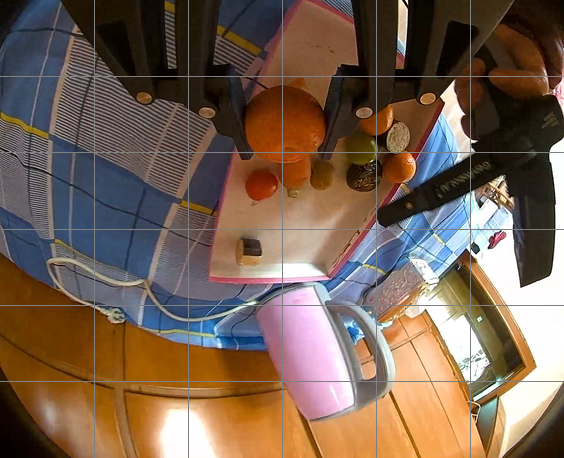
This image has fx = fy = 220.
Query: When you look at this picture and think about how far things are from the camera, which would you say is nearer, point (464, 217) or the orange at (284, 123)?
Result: The orange at (284, 123).
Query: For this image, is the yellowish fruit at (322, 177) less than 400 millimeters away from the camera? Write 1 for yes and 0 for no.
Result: 1
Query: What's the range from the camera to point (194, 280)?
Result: About 268 millimeters.
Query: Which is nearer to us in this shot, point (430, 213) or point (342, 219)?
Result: Point (342, 219).
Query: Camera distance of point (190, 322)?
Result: About 356 millimeters.
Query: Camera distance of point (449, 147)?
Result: About 268 millimeters.
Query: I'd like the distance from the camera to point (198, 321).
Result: About 367 millimeters.
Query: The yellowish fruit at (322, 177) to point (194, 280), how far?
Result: About 214 millimeters.
